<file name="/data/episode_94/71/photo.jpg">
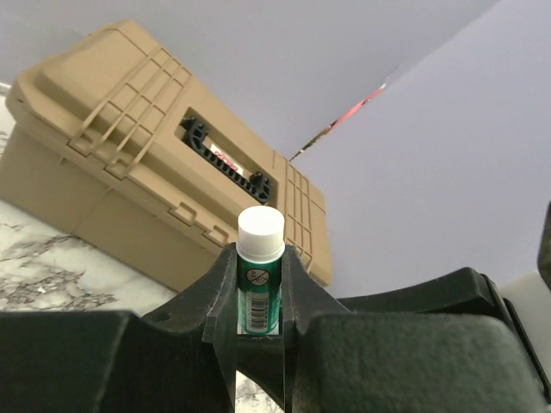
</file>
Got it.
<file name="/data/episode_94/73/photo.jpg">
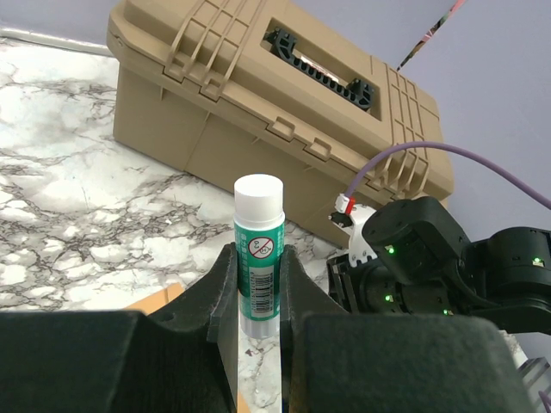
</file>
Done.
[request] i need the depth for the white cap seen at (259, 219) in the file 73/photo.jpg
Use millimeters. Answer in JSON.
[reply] {"estimate_mm": 119}
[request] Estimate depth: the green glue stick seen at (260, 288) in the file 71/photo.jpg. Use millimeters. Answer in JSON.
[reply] {"estimate_mm": 136}
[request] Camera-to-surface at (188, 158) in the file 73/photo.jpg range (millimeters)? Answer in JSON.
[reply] {"estimate_mm": 462}
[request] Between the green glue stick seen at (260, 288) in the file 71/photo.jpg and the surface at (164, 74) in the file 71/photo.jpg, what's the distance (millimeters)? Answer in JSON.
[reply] {"estimate_mm": 390}
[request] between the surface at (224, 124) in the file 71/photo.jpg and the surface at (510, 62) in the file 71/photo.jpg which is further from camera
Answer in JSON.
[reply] {"estimate": "surface at (510, 62) in the file 71/photo.jpg"}
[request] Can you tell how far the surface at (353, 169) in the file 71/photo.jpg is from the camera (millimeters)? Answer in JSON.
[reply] {"estimate_mm": 921}
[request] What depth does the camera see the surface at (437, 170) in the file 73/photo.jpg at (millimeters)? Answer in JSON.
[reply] {"estimate_mm": 413}
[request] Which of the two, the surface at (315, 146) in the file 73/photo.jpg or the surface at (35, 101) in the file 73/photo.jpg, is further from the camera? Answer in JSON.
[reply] {"estimate": "surface at (35, 101) in the file 73/photo.jpg"}
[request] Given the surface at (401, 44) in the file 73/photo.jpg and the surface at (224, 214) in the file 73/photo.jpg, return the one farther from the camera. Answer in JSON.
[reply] {"estimate": "surface at (401, 44) in the file 73/photo.jpg"}
